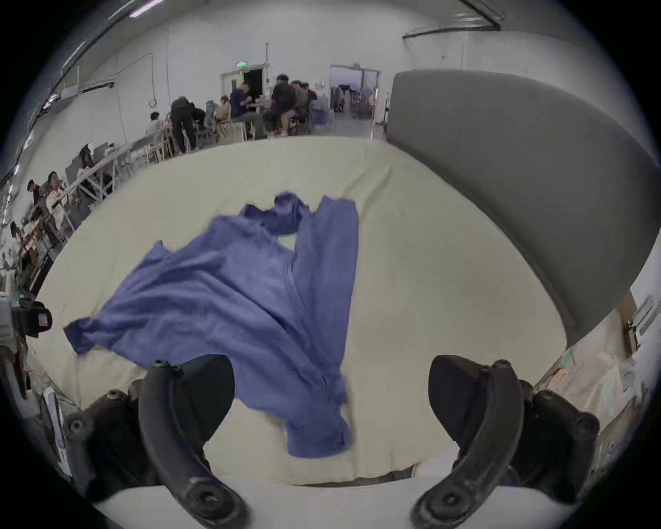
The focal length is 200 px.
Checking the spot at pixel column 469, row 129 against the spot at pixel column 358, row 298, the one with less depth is the spot at pixel column 358, row 298.
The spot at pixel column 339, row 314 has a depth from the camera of 26.7 cm.
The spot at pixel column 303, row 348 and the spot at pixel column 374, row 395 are 10.5 cm apart.
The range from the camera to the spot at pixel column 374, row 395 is 19.7 cm.
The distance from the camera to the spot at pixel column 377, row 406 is 18.9 cm.
